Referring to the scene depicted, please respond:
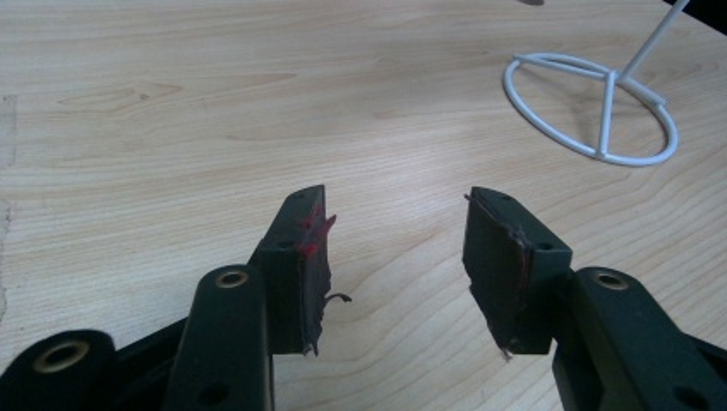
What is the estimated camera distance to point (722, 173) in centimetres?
26.7

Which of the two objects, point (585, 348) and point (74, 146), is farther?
point (74, 146)

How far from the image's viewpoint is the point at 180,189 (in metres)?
0.18

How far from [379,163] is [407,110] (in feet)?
0.19

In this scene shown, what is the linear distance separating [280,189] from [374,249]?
5.6 centimetres

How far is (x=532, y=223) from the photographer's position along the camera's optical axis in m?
0.08

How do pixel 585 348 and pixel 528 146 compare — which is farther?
pixel 528 146

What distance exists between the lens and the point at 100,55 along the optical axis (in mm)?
229

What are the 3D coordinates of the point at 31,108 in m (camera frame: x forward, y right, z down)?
(0.193, -0.173, -0.051)

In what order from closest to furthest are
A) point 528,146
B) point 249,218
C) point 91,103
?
point 249,218, point 91,103, point 528,146

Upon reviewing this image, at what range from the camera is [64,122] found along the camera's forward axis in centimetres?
19.0

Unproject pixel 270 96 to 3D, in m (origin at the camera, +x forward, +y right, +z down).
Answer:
(0.232, -0.058, -0.068)

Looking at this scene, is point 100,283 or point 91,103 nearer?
point 100,283

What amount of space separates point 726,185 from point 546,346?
282 mm

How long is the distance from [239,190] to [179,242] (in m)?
0.04

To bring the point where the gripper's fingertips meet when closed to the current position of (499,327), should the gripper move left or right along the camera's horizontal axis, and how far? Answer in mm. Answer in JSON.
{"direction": "right", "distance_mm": 21}

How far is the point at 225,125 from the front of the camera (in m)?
0.21

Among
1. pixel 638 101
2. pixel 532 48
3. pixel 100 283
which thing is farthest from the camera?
pixel 532 48

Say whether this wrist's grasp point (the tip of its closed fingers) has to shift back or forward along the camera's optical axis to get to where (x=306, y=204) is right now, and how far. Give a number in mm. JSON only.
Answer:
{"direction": "back", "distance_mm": 18}

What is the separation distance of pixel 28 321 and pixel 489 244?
157 millimetres

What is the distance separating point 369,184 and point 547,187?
0.364 ft

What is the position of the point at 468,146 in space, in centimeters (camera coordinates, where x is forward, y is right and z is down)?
(23.5, 6.7, -3.8)

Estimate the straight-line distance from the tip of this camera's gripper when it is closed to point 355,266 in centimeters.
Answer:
6.2

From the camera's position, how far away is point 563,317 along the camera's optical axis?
0.07 metres

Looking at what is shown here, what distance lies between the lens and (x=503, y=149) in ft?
0.79

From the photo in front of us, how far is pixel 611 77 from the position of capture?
263 mm

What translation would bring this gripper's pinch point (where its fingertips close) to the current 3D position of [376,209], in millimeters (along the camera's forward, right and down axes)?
(78, -3, 0)
